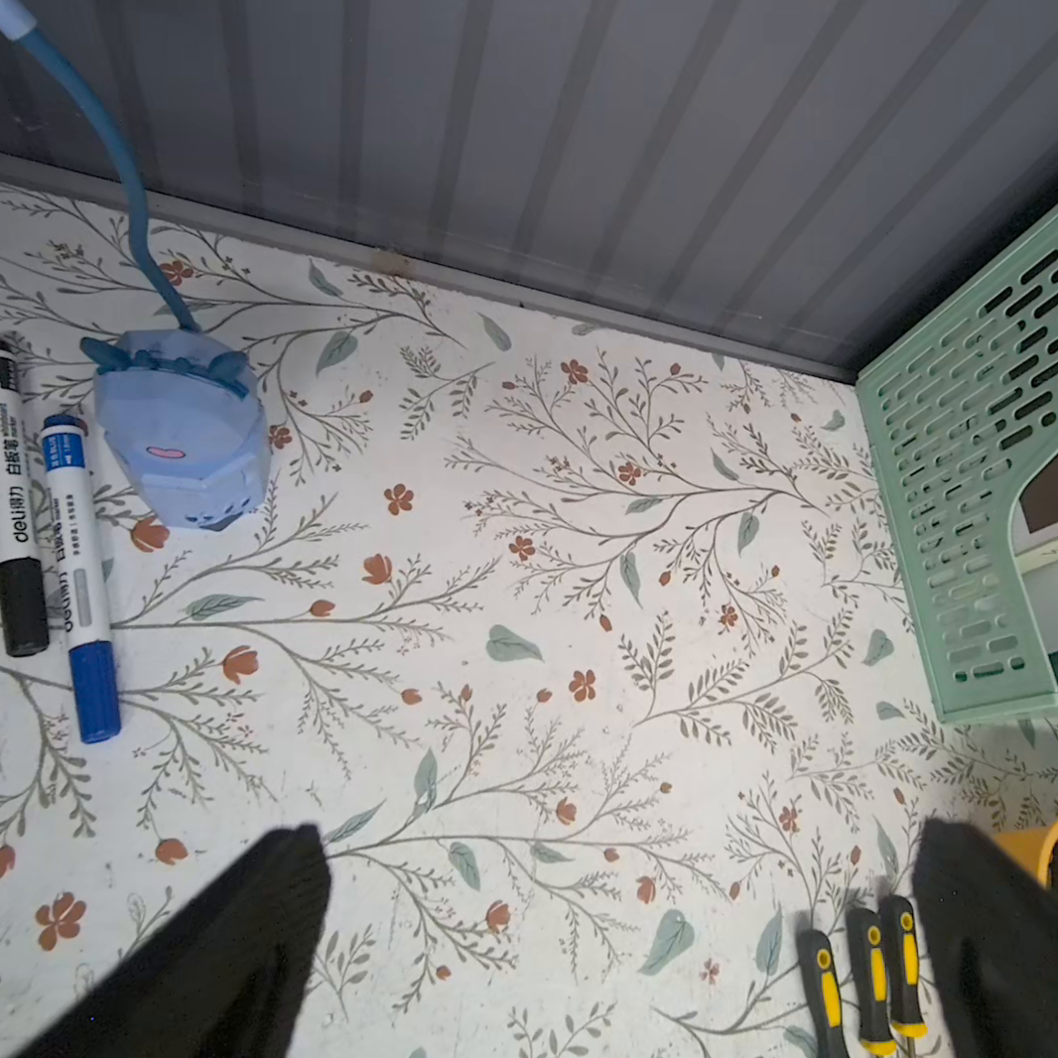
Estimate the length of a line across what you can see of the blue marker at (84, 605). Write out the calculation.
Physical span ≈ 14.0 cm
Edge pixels: (57, 414), (103, 740)
Apparent span = √((103 - 57)² + (740 - 414)²) = 329 px
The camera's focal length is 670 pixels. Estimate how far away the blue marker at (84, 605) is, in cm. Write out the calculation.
Distance from the camera = focal length · physical span / apparent span = 670 · 14.0 / 329 = 28.5 cm
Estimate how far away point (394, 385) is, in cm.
39.5
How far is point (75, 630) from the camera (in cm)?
28.2
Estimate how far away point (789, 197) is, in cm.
41.9
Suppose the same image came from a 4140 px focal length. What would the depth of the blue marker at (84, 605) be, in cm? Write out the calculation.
Distance from the camera = focal length · physical span / apparent span = 4140 · 14.0 / 329 = 176.2 cm
